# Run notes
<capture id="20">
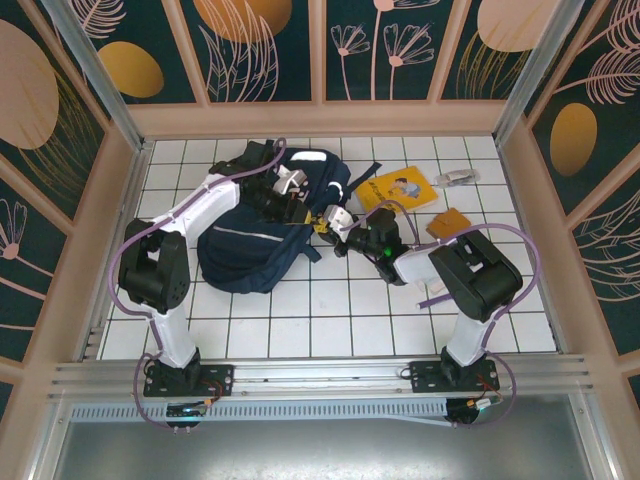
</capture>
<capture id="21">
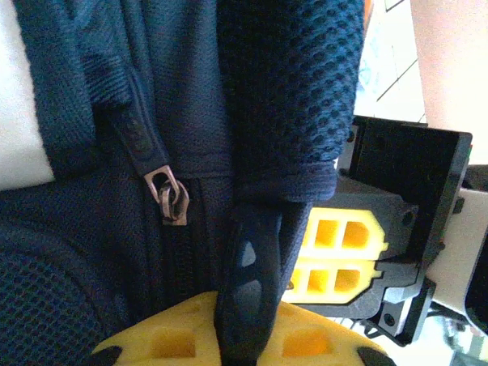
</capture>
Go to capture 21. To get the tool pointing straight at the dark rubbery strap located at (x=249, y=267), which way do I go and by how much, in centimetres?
Right 0.3 cm, up 2.8 cm
